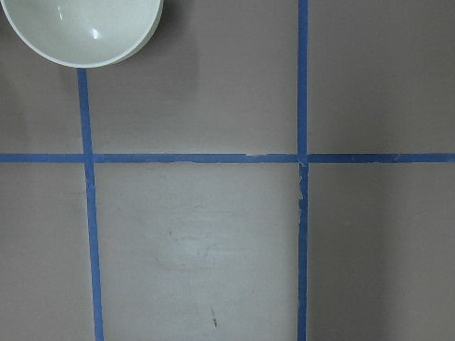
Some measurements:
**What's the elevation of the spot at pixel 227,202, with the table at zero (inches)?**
0.0

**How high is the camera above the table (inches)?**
19.0

